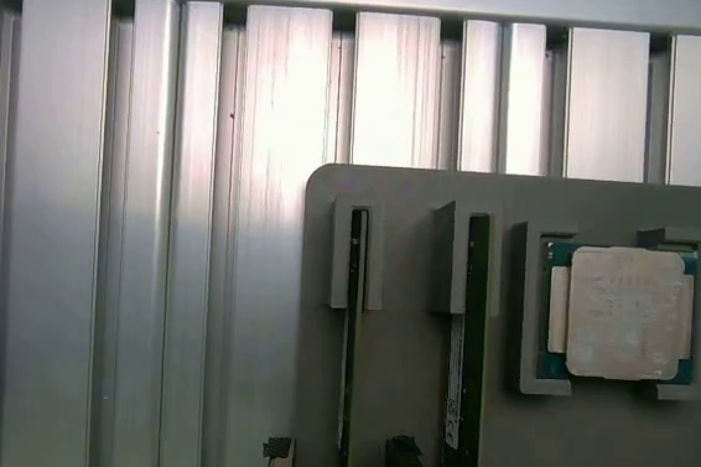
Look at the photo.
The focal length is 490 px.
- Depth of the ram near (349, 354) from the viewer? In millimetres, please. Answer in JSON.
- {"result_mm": 156}
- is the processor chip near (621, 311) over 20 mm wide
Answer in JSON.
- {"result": true}
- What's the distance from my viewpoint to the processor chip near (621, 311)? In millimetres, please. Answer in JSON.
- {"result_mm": 159}
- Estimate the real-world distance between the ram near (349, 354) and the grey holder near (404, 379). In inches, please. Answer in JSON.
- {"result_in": 1.0}
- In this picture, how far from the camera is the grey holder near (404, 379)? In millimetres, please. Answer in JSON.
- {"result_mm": 169}
